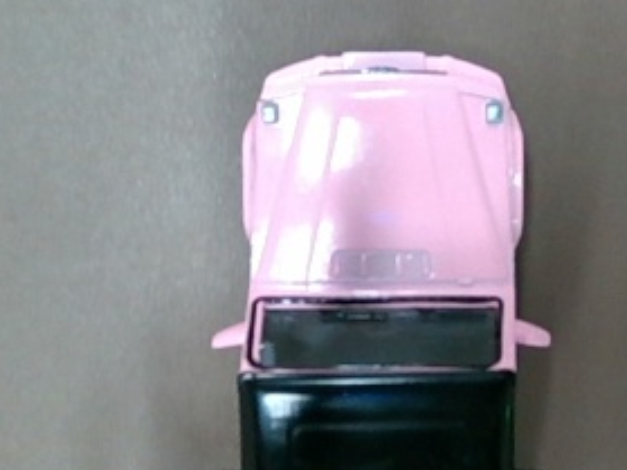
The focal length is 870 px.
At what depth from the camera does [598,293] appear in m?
0.17

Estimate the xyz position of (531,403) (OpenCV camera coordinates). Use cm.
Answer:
(4.5, 3.5, 17.8)

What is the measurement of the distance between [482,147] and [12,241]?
0.10m

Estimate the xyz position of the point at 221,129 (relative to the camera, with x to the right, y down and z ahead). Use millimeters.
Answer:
(-18, -21, 177)

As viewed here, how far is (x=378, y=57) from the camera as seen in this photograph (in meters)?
0.16

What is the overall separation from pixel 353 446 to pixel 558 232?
0.06 m

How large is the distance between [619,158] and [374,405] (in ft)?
0.24

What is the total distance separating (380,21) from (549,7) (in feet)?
0.11

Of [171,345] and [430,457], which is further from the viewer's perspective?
[171,345]

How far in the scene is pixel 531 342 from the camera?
0.538ft

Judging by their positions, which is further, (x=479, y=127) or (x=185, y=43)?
(x=185, y=43)

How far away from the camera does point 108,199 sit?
0.18 m

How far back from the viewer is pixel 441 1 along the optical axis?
0.17 m

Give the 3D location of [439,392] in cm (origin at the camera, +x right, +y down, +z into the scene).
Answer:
(2.1, 2.6, 14.2)

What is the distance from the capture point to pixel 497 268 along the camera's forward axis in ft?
0.50

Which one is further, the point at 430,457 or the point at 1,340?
the point at 1,340

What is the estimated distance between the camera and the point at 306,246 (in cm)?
15.5

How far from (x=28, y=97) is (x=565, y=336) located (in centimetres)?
11.8

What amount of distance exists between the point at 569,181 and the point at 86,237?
0.320 feet

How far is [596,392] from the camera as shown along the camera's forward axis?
177 mm

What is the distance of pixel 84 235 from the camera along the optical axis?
0.18 metres
